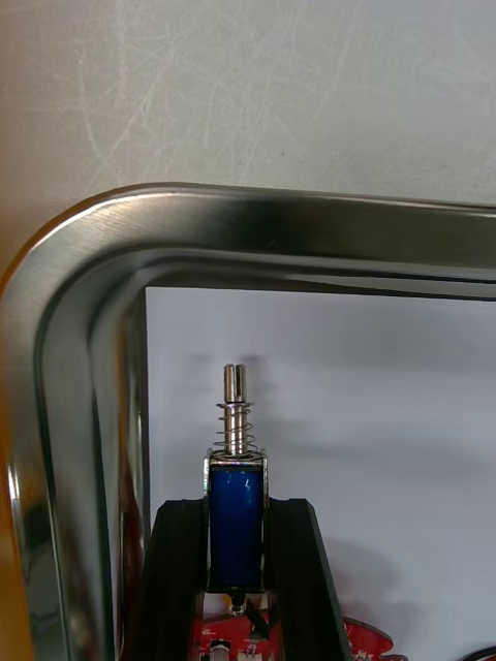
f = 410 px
The depth at the spot at pixel (x=473, y=92) is 98 mm.
The z-distance from the camera to the spot at pixel (x=177, y=294) is 108 mm.
Measured from the camera, the metal tray @ (x=258, y=222) is 76 mm away.
